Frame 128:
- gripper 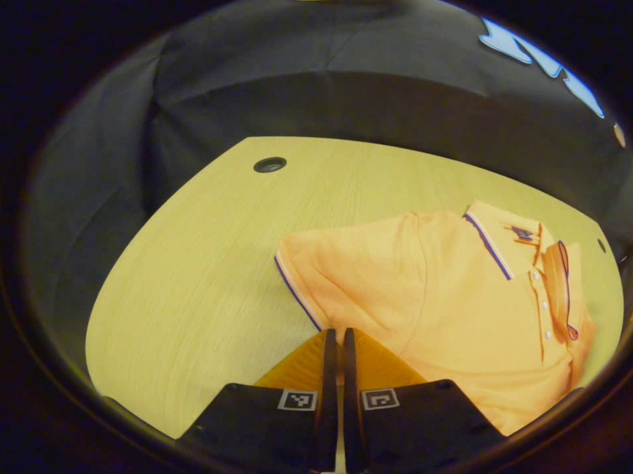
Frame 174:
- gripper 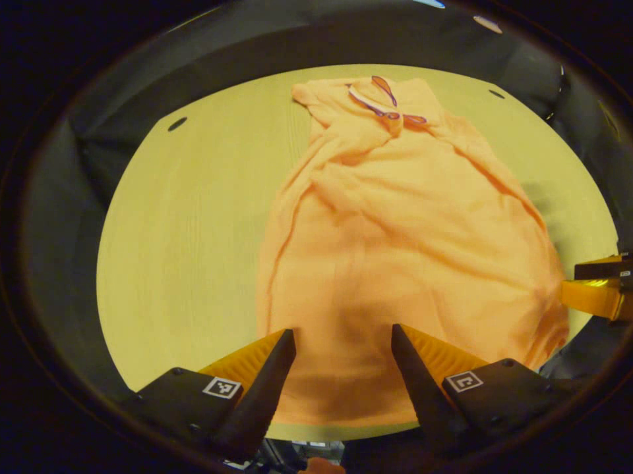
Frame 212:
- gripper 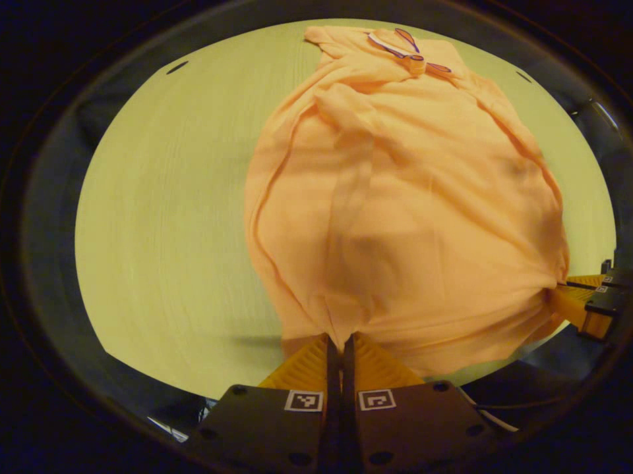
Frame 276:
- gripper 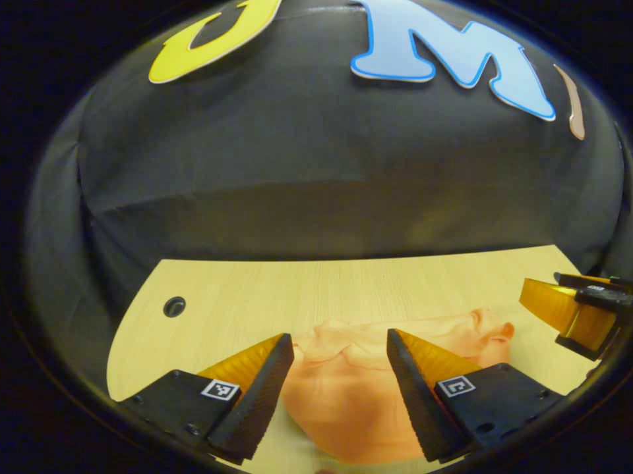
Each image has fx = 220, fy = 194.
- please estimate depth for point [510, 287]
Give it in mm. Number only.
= 277
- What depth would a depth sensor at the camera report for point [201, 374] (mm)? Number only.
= 75
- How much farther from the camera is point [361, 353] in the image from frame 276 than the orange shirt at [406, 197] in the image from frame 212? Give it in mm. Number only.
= 100
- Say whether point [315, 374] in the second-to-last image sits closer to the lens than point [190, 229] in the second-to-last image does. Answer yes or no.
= yes
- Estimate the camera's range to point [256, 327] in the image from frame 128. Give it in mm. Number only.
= 158
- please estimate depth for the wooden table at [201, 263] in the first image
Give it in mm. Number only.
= 205
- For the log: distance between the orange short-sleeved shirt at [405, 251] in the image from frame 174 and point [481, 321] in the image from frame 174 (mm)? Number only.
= 107
